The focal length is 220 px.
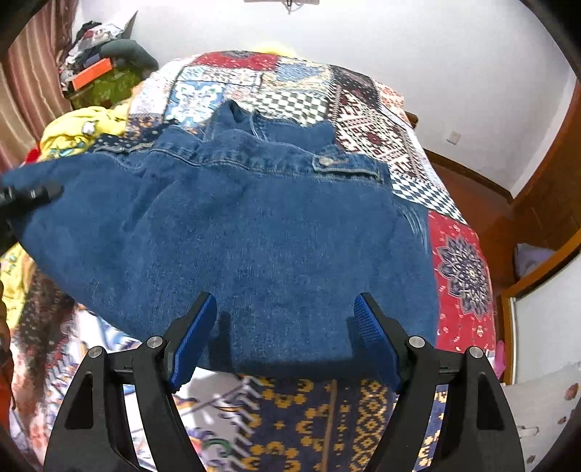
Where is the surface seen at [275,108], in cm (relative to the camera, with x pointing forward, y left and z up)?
(35.3, 1.7, 23.5)

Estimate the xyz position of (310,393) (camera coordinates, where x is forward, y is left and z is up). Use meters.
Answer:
(0.145, -0.021, -0.121)

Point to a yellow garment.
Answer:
[76,127]

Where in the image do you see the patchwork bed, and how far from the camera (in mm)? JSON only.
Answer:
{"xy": [461, 276], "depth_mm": 206}

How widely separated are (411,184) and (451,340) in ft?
0.866

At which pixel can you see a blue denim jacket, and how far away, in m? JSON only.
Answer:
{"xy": [276, 225], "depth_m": 0.195}

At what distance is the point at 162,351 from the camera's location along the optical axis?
66 millimetres

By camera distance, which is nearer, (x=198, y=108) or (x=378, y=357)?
(x=378, y=357)

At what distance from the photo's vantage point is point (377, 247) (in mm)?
194

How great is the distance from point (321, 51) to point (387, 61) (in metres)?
0.360

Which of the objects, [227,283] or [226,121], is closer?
[227,283]

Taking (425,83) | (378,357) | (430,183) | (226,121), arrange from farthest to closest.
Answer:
(425,83) > (430,183) > (226,121) > (378,357)

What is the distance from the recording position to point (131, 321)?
0.440 feet

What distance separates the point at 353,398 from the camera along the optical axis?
14.3 cm

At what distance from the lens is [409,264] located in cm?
18.7

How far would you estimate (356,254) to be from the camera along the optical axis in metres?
0.189

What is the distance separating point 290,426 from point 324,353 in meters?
0.066

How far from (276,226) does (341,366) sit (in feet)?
0.414

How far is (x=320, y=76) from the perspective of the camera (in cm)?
42.6

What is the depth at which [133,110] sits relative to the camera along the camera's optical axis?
1.232 feet
